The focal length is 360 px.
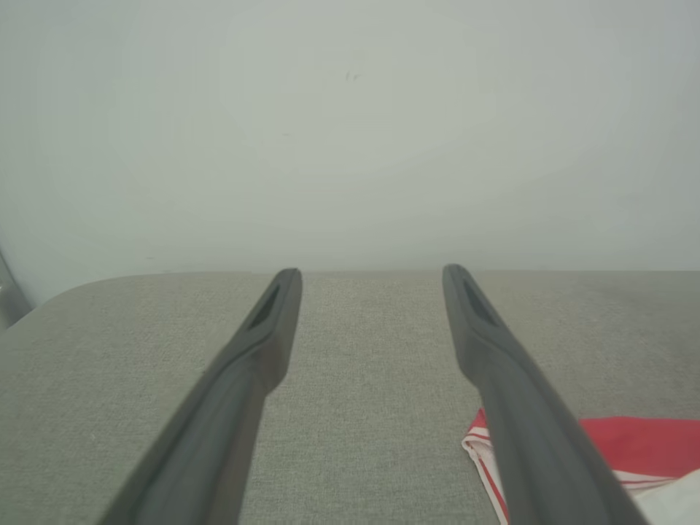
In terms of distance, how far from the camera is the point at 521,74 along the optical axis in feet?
1.745

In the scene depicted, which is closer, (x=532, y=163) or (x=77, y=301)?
(x=77, y=301)

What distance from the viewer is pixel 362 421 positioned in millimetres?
285

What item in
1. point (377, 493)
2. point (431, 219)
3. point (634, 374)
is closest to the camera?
point (377, 493)

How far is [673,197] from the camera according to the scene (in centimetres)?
62.1

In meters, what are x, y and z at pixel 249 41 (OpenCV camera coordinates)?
(-0.148, -0.324, 0.527)

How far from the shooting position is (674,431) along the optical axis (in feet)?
0.806

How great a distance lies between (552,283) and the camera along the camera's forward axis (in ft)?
1.529

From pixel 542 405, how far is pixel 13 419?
1.325 ft

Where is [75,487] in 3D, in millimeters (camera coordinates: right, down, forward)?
(-183, 151, 253)

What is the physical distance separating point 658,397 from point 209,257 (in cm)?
69.6

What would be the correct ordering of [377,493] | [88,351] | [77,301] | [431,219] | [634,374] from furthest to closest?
[431,219]
[77,301]
[88,351]
[634,374]
[377,493]

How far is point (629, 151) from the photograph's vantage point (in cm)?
58.3

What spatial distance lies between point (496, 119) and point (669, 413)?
0.472 metres

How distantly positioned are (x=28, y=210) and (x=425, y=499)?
805 millimetres

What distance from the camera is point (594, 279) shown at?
0.473m

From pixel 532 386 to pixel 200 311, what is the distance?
41.9 centimetres

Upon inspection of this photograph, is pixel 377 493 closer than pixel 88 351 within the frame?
Yes

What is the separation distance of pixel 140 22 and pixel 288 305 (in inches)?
24.57

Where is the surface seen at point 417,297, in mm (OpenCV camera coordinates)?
(83, 43, 438)

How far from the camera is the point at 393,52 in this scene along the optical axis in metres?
0.526

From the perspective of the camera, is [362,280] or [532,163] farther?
[532,163]

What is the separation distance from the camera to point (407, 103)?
0.559 meters
